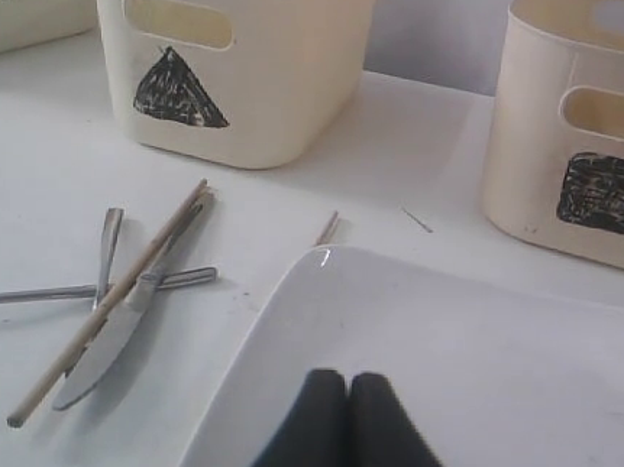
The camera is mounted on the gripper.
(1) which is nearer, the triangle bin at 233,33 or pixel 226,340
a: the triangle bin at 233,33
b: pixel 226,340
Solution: b
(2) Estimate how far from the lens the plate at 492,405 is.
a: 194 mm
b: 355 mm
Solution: b
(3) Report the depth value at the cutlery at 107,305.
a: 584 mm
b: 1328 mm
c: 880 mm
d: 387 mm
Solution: d
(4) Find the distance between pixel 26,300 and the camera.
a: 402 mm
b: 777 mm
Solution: a
